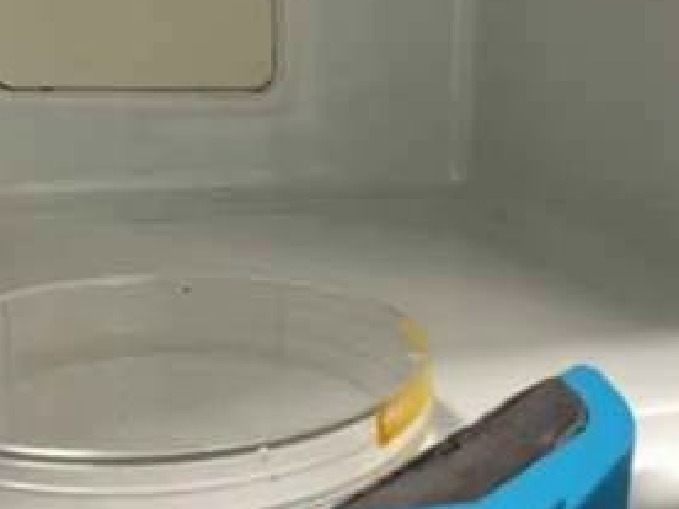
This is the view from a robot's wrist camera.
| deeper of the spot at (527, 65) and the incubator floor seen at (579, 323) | The spot at (527, 65) |
